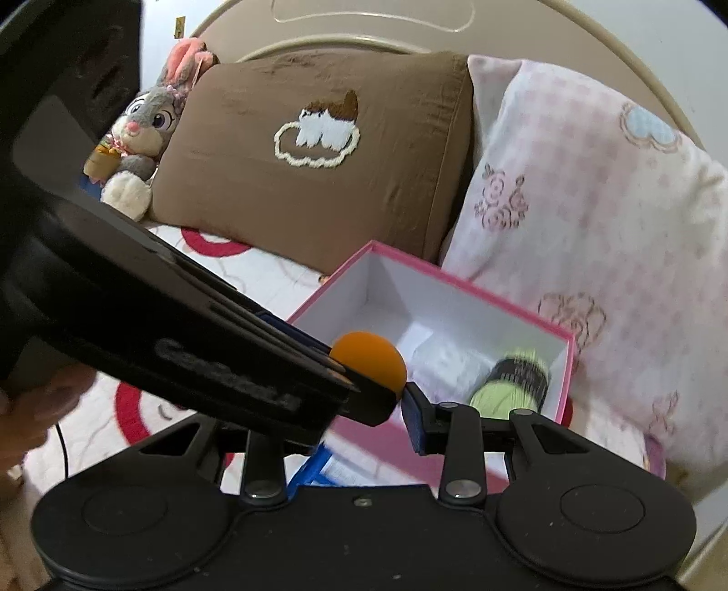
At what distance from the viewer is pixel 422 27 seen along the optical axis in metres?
0.364

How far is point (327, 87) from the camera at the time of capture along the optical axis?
418mm

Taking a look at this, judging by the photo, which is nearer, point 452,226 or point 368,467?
point 368,467

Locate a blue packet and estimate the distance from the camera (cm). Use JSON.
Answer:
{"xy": [318, 468], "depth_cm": 33.8}

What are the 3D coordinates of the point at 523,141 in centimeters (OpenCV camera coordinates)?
(18.2, -19.6, 31.2)

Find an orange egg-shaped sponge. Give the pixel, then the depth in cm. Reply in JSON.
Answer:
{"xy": [369, 359], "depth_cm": 13.8}

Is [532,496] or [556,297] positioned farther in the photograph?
[556,297]

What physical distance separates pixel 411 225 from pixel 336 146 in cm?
15.1

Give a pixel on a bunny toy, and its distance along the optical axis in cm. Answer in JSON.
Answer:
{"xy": [136, 137], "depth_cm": 56.9}

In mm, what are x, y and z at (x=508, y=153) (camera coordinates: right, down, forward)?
(170, -188, 332)

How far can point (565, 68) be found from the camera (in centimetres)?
26.0

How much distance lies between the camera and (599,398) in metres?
0.387

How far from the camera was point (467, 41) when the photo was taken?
0.343 meters

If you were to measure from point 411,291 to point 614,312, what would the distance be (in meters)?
0.277

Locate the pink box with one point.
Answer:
(456, 276)

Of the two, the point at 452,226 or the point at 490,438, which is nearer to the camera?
the point at 490,438

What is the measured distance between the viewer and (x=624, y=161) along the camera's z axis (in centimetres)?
25.3

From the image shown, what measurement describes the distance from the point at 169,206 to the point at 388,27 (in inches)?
21.17

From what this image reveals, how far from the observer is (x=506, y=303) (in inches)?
15.01

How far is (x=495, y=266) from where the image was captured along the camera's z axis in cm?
40.4

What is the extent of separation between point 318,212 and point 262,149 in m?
0.152

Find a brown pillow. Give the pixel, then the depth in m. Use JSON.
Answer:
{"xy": [318, 182], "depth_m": 0.454}
